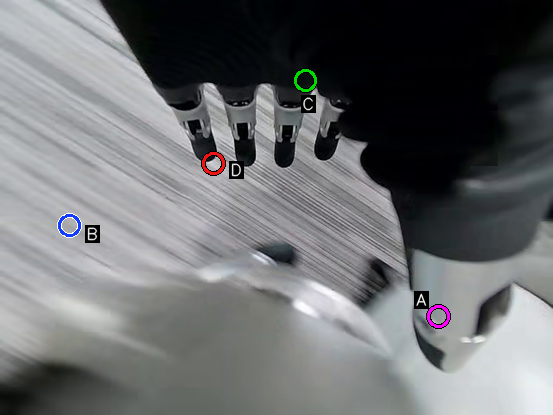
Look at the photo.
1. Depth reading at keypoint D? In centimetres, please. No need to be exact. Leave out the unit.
55
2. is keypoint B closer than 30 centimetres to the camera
No
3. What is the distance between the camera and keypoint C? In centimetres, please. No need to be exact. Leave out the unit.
6
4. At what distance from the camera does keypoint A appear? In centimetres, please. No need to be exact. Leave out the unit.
8
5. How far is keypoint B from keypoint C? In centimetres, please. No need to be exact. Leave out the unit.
62
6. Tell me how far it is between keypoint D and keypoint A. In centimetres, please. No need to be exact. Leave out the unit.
53
